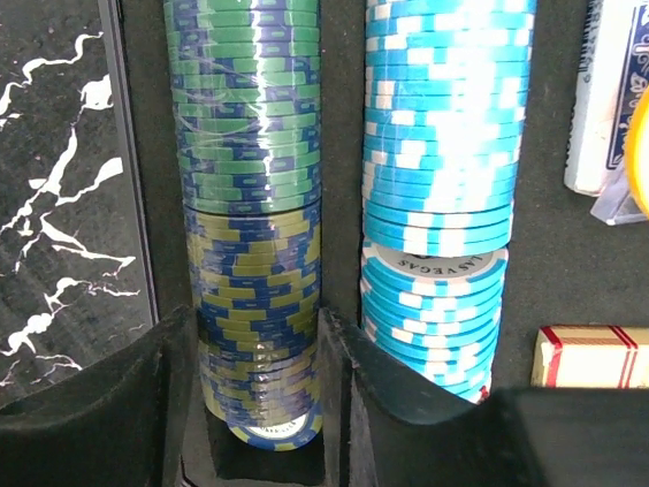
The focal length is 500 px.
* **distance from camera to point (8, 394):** 230 millimetres
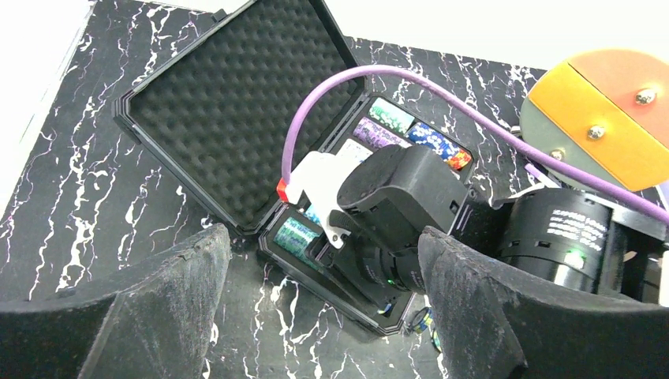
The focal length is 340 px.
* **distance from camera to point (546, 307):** 63 millimetres
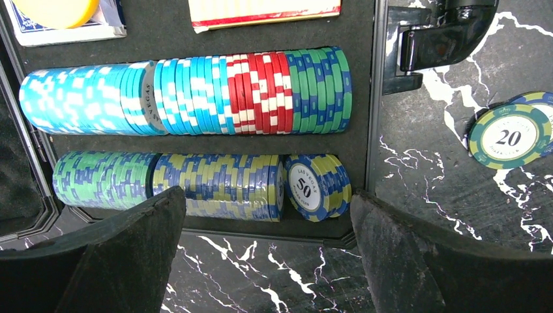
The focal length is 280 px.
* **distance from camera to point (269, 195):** 143 millimetres
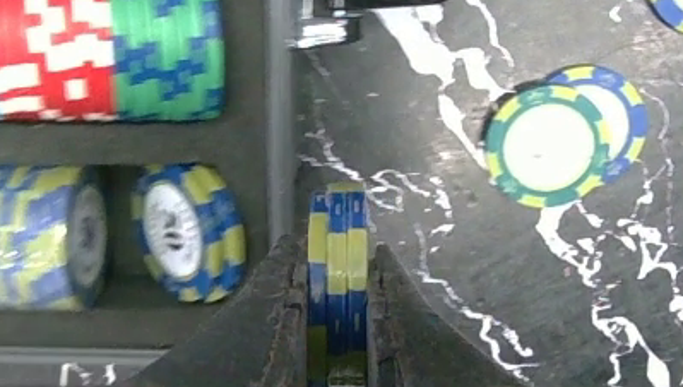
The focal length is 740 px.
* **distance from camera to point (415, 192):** 244 millimetres
